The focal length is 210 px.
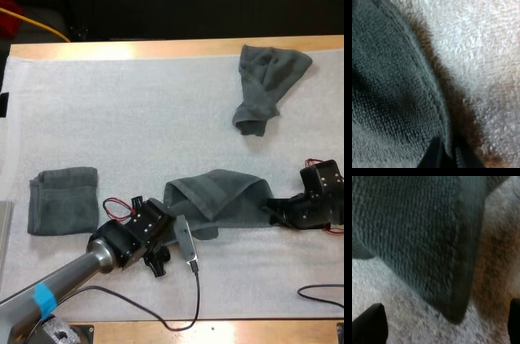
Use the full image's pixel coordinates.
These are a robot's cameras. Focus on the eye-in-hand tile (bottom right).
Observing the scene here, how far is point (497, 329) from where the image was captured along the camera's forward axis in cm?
13.5

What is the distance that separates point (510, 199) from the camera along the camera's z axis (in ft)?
0.401

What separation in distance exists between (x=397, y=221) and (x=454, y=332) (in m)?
0.085

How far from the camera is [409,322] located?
15.4 centimetres

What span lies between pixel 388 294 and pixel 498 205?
3.78 inches

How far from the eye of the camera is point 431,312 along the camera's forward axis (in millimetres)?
147

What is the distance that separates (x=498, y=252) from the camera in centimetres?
12.8

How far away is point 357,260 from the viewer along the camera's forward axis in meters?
0.161

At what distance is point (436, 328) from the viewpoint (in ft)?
0.484

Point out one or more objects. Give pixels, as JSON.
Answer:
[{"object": "towel", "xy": [426, 239]}]

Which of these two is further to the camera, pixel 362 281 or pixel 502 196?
pixel 362 281

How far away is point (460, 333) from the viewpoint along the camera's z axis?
0.143 m

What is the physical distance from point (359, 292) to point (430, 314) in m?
0.058

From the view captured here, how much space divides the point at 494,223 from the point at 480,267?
0.028 m

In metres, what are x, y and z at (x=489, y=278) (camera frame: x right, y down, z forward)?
(0.033, 0.011, 0.132)

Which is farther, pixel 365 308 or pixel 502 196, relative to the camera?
pixel 365 308

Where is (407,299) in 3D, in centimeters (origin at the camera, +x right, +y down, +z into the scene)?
(-2.0, 2.8, 15.2)
